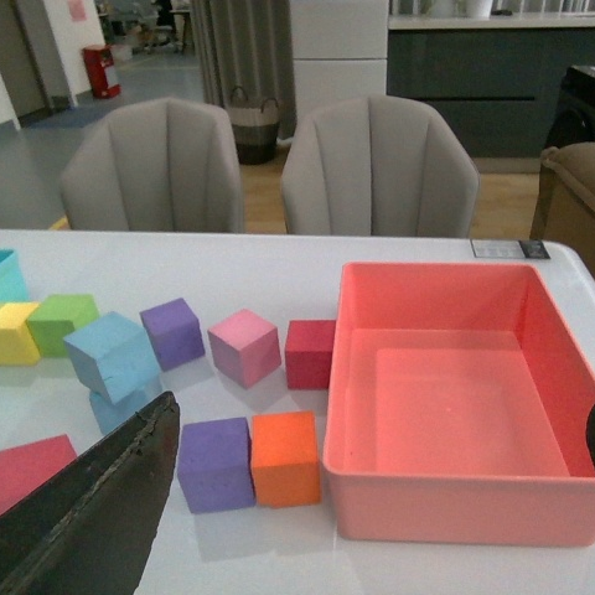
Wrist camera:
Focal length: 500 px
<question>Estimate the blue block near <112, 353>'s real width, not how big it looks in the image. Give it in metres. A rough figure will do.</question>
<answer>Approx. 0.08 metres.</answer>
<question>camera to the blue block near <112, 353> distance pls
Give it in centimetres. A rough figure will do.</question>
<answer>Approx. 49 centimetres.</answer>
